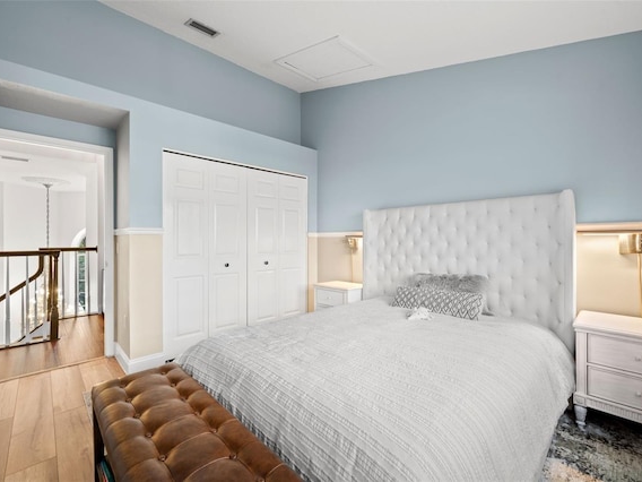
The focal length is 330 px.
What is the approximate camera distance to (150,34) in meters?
3.27

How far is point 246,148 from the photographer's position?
142 inches

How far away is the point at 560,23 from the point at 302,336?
2.94 meters

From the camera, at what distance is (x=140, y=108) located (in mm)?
2878

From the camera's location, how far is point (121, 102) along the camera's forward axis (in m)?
2.78

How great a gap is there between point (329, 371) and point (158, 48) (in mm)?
3571

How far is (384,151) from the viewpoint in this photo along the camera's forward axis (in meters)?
3.70

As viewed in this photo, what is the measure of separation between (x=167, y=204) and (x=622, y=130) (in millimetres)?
3679

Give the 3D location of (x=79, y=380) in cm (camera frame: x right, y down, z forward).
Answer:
(-204, 118, 276)

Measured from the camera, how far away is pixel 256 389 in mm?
1430

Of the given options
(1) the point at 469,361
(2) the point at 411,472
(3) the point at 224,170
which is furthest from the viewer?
(3) the point at 224,170

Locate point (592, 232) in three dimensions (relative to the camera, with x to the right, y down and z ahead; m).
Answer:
(2.00, -0.06, 2.47)

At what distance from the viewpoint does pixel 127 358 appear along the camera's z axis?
2927 mm

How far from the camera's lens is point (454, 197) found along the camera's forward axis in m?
3.20

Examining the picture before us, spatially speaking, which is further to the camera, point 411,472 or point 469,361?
point 469,361

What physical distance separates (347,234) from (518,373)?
8.54ft

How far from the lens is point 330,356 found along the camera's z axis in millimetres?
1631

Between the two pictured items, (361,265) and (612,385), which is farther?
(361,265)

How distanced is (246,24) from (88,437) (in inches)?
136

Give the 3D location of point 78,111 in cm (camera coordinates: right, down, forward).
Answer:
(-211, -113, 285)

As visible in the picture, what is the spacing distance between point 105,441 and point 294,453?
73 centimetres

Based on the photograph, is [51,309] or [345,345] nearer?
[345,345]

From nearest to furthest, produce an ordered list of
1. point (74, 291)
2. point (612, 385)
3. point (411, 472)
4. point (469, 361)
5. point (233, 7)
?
point (411, 472), point (469, 361), point (612, 385), point (233, 7), point (74, 291)
